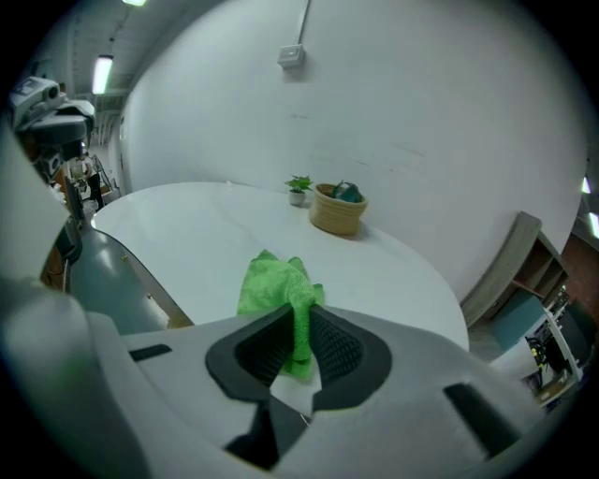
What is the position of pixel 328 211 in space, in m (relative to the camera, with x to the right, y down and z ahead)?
(0.059, -0.052, 0.297)

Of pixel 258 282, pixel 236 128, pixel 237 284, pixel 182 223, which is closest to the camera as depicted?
pixel 258 282

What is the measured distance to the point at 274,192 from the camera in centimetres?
58.7

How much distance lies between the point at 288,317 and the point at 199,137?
3.376ft

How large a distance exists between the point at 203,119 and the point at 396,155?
0.99 meters

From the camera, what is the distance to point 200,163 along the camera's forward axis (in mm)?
697

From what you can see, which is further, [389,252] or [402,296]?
[389,252]

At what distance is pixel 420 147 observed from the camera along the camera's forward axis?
33.7 centimetres

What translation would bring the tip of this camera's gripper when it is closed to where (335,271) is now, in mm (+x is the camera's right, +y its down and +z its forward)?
(62, 5, 115)

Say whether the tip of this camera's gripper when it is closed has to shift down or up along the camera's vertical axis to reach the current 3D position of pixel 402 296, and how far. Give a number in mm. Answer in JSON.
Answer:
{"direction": "down", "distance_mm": 44}

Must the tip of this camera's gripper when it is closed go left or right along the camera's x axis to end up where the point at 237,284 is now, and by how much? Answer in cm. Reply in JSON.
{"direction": "left", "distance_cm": 7.7}

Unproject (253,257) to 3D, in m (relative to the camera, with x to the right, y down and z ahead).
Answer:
(-0.079, 0.035, 0.219)

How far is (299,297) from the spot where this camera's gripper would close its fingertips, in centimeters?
0.7

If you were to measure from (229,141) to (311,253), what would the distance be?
0.70 metres

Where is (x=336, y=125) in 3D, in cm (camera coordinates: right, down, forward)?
(12.2, -38.8, 41.2)

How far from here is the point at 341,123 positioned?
0.40 m

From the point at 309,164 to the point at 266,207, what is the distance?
0.819 feet

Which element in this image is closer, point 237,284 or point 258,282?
point 258,282

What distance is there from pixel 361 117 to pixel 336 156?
0.543 ft

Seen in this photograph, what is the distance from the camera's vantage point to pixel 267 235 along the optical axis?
0.28m

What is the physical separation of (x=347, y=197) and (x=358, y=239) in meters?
0.10

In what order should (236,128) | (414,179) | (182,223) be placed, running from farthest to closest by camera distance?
(236,128) > (414,179) > (182,223)

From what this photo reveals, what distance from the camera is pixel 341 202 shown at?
277 millimetres

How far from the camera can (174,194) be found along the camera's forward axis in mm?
439

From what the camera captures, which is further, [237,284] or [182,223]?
[182,223]

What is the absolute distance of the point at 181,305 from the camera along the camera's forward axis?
0.405 feet

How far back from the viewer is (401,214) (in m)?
0.46
